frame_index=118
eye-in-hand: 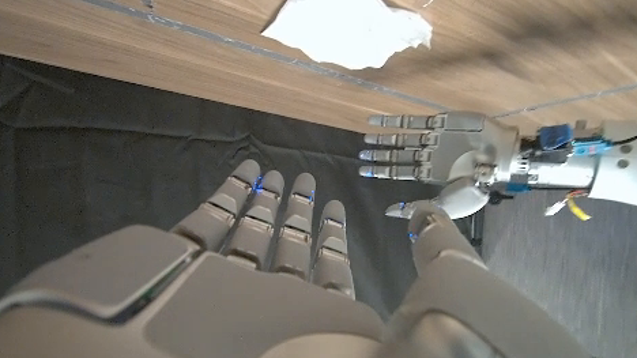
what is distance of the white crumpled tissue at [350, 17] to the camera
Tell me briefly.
32.3 cm or so.

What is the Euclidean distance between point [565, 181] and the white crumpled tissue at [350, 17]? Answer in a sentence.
I'd say 27.5 cm.

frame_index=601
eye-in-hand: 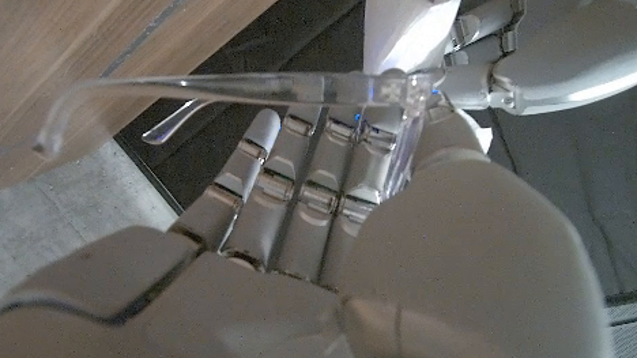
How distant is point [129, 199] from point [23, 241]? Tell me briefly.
Best guess: 24.2 cm.

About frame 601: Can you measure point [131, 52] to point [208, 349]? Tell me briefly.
Just about 44.0 cm.

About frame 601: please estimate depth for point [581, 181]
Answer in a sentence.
Point [581, 181] sits about 57.8 cm away.

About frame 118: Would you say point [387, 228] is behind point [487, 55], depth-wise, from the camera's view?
yes

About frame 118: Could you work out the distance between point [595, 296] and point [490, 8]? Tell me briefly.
About 190.6 cm, straight-line.

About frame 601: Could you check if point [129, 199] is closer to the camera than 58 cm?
no

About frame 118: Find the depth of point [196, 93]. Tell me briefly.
60.1 cm from the camera.

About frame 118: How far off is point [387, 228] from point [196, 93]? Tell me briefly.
About 57.0 cm.

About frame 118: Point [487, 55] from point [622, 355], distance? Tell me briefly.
Close to 188.2 cm.

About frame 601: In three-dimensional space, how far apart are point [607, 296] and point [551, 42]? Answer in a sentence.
That's roughly 77.9 cm.

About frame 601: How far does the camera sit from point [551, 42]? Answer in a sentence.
The camera is 15.1 cm from point [551, 42].

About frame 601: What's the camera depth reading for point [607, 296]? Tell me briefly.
65.0 cm, roughly.

